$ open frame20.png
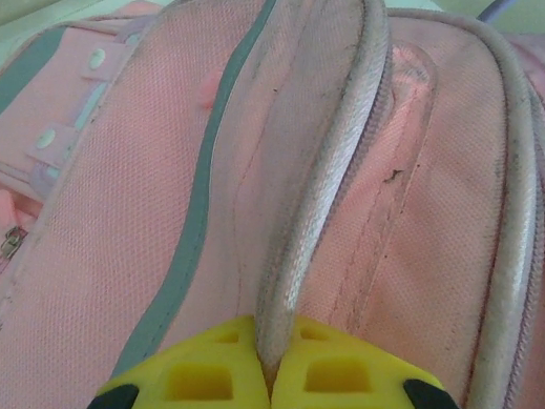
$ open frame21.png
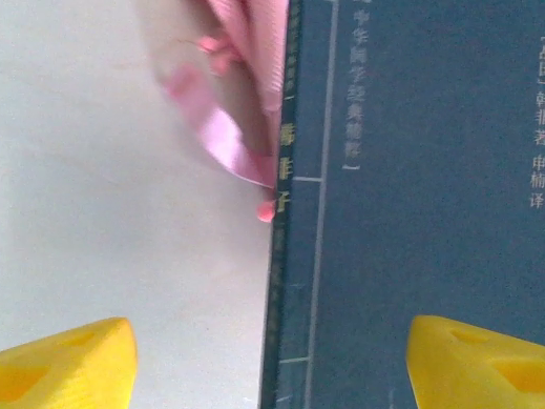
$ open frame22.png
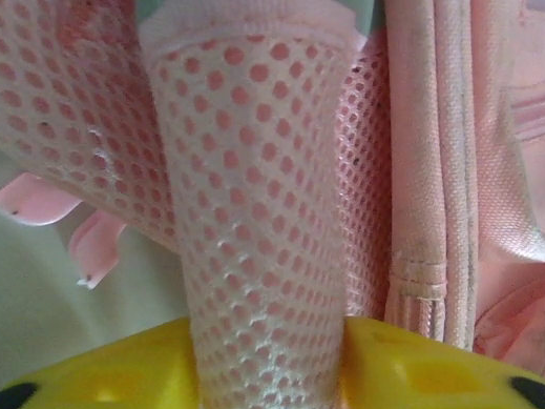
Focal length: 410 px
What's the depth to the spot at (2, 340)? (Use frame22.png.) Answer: approx. 8.9 cm
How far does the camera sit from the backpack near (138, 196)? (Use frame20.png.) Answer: approx. 14.8 cm
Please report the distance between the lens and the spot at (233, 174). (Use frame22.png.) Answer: approx. 6.0 cm
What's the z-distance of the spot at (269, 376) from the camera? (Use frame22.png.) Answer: approx. 7.1 cm
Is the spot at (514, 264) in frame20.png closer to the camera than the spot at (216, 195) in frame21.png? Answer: yes
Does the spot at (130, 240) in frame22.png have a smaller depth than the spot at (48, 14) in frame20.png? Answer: yes
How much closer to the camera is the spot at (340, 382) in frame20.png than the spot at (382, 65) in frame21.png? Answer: 4.1 cm
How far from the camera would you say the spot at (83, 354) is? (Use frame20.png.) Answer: approx. 13.4 cm
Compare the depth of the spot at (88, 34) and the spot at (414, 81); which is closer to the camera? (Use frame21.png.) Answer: the spot at (414, 81)
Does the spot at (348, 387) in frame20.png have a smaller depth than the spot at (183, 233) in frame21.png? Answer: yes
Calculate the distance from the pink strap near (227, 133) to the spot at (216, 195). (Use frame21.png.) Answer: approx. 4.4 cm
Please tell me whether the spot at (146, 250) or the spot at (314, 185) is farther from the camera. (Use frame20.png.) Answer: the spot at (146, 250)
